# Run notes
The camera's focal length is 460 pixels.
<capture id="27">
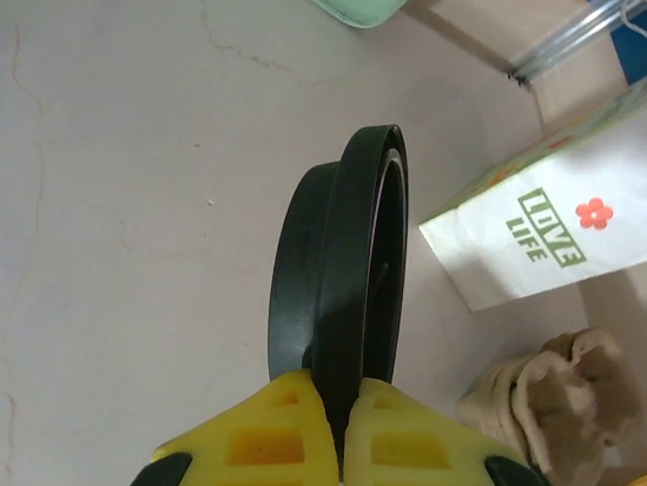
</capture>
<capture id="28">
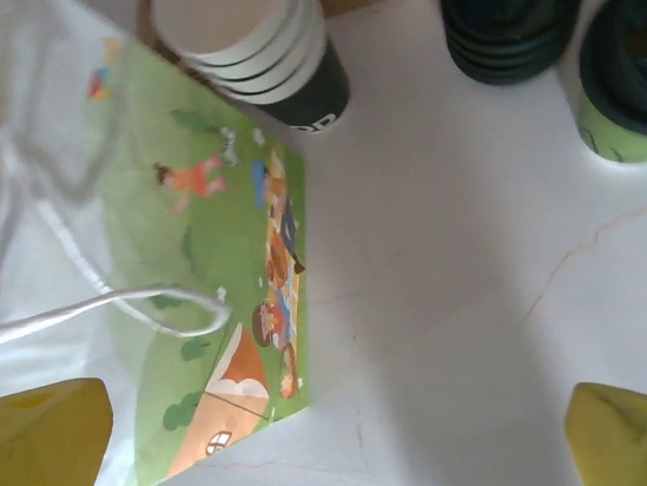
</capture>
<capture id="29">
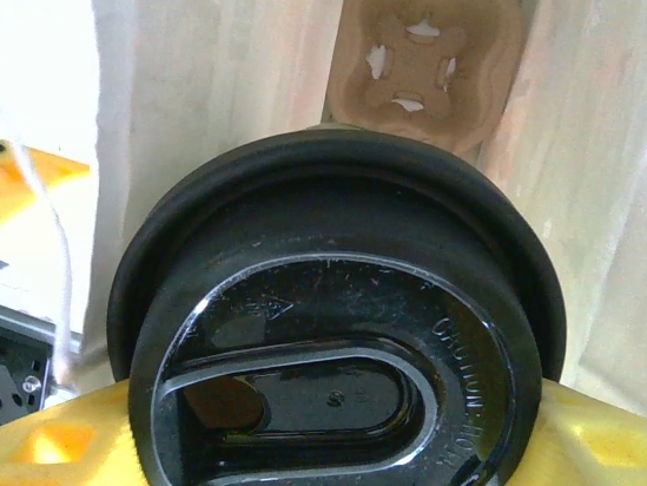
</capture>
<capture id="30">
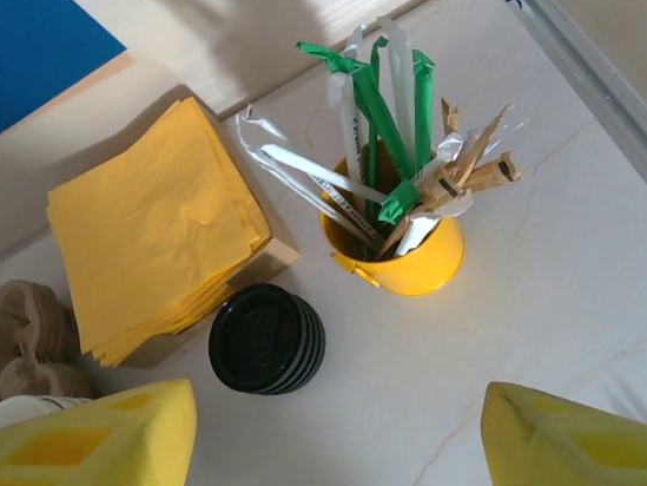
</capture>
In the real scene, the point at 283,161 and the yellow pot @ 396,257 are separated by 4 inches, point to point.
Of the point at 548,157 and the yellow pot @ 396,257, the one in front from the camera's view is the yellow pot @ 396,257.
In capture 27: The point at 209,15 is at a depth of 17 inches.
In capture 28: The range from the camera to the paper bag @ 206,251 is 10 inches.
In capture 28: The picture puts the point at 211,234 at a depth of 10 inches.
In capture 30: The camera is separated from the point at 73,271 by 19 inches.
